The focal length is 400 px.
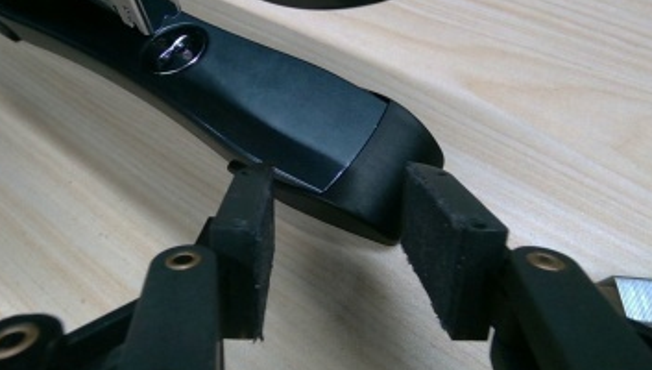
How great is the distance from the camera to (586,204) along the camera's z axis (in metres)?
0.14

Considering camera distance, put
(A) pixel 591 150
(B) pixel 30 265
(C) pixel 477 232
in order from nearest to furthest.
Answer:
1. (C) pixel 477 232
2. (B) pixel 30 265
3. (A) pixel 591 150

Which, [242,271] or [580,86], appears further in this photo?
[580,86]

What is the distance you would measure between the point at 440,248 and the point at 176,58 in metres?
0.12

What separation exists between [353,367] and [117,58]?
0.14 metres

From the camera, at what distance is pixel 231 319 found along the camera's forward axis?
7.5 centimetres

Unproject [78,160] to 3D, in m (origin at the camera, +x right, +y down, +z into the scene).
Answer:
(-0.092, -0.009, 0.143)

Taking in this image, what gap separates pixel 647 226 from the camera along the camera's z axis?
5.25 inches

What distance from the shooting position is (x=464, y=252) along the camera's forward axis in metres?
0.07

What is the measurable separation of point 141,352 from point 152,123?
4.71 inches

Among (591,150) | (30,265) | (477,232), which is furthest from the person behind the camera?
(591,150)

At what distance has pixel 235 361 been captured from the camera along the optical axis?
0.11m

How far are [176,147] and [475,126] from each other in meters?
0.11

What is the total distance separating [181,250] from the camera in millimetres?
70

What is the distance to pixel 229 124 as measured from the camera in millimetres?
133

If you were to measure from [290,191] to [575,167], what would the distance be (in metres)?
0.10

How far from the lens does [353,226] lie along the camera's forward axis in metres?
0.12

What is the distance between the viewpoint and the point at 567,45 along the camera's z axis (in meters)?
0.17

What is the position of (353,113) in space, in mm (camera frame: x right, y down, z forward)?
(9, -24, 133)

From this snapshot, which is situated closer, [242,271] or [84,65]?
[242,271]

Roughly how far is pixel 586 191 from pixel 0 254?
0.642ft

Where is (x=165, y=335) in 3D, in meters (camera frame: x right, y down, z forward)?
(-0.022, 0.020, 0.053)

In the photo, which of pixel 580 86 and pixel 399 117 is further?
pixel 580 86
